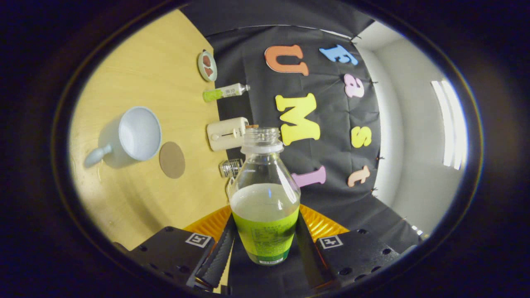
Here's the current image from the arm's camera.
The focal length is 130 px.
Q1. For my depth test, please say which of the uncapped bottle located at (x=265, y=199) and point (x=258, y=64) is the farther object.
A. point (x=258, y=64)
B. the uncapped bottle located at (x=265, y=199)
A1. A

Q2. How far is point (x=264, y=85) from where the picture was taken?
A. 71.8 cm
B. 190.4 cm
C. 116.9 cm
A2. A

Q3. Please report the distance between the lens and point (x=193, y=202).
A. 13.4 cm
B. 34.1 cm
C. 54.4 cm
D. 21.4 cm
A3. B

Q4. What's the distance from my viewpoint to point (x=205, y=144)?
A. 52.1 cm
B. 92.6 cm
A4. A

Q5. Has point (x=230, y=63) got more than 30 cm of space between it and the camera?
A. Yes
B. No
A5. A

